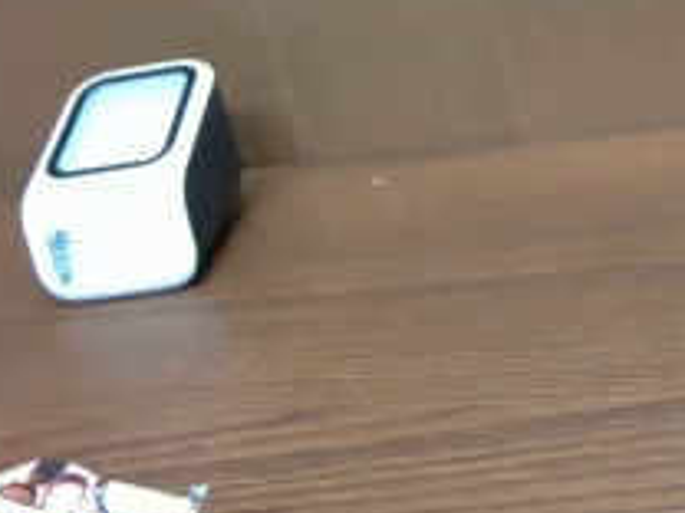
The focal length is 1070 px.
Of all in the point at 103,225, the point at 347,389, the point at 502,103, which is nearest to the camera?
the point at 347,389

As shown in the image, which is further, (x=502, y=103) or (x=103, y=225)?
(x=502, y=103)

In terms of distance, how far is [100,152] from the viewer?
60.3 cm

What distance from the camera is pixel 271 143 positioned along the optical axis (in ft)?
2.347

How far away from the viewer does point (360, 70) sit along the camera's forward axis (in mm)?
663

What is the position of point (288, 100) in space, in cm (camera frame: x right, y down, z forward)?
(-3.2, -9.9, 69.4)

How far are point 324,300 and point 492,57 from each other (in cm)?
18.9

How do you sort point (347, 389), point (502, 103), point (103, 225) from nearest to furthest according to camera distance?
point (347, 389), point (103, 225), point (502, 103)

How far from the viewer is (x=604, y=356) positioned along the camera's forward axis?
428 mm

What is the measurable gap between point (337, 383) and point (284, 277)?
0.114m

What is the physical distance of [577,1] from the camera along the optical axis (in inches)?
23.11

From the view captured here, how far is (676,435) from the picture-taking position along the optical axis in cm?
37.5

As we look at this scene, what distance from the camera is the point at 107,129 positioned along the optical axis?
615 mm

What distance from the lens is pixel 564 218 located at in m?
0.540

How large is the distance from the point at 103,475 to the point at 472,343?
6.17 inches

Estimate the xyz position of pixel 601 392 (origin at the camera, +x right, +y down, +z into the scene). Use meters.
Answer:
(0.100, 0.053, 0.410)

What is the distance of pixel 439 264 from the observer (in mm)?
535

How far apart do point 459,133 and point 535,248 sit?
0.155 m

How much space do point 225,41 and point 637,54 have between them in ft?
0.845

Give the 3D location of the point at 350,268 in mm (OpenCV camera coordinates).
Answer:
(7, 5, 563)

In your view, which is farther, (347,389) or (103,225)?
(103,225)

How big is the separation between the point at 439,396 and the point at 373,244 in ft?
0.504
